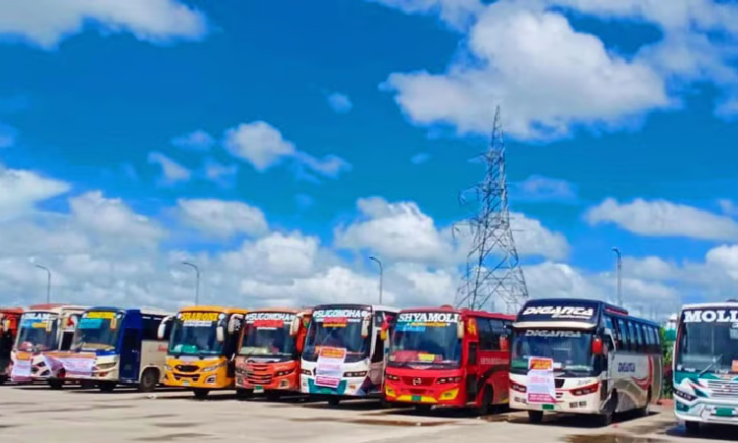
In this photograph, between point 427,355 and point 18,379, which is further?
point 18,379

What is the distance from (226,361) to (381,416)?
7.47 metres

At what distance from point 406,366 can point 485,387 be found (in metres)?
2.56

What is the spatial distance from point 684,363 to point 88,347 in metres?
20.5

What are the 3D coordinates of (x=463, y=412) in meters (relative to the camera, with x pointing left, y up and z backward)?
(-2.82, -5.67, -26.31)

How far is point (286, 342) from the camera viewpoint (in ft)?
93.5

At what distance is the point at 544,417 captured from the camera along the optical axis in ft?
81.9

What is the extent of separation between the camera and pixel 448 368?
2380 cm

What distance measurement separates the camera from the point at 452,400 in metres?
23.5

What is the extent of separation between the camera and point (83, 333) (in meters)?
31.7

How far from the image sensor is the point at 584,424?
22.9 meters

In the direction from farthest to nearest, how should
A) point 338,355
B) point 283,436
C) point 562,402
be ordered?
point 338,355 → point 562,402 → point 283,436

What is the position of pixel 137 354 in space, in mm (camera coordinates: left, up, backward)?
(8352, -4805, -31984)

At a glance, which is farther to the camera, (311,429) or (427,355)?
(427,355)

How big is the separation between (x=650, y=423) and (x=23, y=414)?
53.4 ft

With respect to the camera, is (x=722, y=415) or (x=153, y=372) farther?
(x=153, y=372)

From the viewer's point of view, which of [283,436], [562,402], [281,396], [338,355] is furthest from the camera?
[281,396]

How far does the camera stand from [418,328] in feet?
81.0

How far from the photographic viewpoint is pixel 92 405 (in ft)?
83.2

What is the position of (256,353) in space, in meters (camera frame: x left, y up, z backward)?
(3.62, -4.25, -28.53)

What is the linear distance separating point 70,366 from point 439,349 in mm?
14415

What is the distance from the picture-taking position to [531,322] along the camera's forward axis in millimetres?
22719

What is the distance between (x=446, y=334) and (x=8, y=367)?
1929cm
